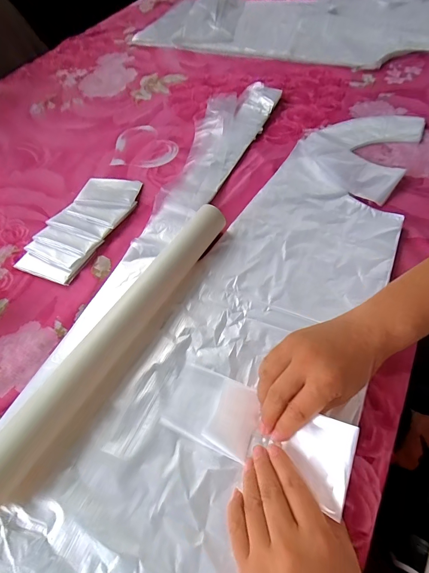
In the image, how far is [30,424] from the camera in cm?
28.5

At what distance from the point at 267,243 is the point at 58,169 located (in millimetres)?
370

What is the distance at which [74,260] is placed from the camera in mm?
403

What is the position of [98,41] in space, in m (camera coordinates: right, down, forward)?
(-0.284, -0.597, 0.777)

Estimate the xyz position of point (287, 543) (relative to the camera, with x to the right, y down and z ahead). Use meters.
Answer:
(0.045, 0.158, 0.196)

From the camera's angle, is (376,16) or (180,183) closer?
(180,183)

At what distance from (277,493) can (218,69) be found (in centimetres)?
74.5

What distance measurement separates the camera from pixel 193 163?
0.494 metres

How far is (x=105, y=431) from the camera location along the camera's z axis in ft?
0.957

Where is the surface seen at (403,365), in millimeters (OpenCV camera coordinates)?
(192, 80, 322)

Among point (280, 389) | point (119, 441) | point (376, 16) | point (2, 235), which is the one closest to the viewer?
point (280, 389)

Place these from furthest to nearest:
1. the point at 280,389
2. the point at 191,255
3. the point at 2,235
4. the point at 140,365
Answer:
the point at 2,235 → the point at 191,255 → the point at 140,365 → the point at 280,389

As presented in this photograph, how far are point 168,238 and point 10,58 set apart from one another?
0.968 meters

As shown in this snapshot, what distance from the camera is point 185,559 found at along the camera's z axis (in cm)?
24.1

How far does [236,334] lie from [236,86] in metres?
0.532

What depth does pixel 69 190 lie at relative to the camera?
1.619 ft

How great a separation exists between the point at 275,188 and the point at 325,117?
0.700 ft

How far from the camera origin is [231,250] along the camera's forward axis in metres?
0.401

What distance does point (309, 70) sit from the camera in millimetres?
639

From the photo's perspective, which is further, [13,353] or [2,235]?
[2,235]

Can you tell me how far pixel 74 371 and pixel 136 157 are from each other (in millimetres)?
362

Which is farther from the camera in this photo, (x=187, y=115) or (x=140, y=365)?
(x=187, y=115)

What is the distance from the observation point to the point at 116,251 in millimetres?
417
